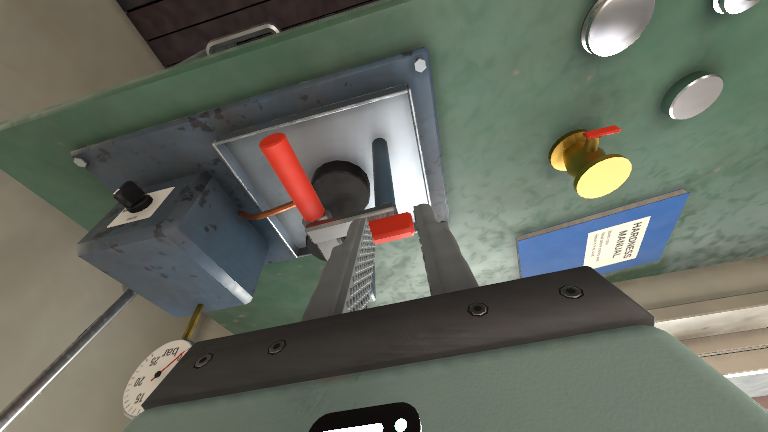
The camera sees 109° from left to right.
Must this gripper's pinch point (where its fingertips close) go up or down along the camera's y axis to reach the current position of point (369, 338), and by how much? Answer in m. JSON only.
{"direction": "down", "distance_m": 0.021}

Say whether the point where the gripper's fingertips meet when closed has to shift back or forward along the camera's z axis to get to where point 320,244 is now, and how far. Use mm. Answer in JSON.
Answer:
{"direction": "forward", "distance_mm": 131}

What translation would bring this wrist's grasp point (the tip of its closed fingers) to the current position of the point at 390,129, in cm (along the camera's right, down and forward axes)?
(0.2, -12.5, 19.2)

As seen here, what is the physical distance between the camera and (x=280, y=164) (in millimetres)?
240

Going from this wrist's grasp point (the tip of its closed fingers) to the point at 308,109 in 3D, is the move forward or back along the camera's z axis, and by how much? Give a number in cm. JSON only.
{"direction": "forward", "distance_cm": 17.2}

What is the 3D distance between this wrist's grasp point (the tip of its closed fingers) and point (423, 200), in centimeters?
28.8

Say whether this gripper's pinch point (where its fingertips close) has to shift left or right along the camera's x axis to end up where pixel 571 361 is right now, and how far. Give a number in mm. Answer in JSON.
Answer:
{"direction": "right", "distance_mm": 25}

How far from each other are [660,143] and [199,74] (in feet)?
2.19

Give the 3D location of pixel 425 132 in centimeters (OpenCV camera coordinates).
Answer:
(5.8, -11.6, 38.8)

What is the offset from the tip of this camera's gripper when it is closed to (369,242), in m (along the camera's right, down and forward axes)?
(-0.016, 0.009, -0.011)

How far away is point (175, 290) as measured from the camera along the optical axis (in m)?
0.39

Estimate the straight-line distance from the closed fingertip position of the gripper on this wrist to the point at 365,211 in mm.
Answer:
96

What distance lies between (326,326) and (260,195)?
40.9 centimetres

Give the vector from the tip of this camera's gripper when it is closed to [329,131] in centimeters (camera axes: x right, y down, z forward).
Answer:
(-8.0, -12.1, 18.9)

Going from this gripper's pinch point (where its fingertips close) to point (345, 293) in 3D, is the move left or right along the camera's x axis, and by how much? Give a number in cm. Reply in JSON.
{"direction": "left", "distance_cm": 2.1}

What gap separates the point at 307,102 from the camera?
0.35m

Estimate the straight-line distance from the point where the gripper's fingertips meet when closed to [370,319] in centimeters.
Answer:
11.6

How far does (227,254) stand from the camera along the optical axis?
0.40 m

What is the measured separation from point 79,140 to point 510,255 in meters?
0.75

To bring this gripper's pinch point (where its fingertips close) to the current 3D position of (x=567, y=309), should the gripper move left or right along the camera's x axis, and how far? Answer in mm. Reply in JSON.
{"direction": "right", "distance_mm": 32}
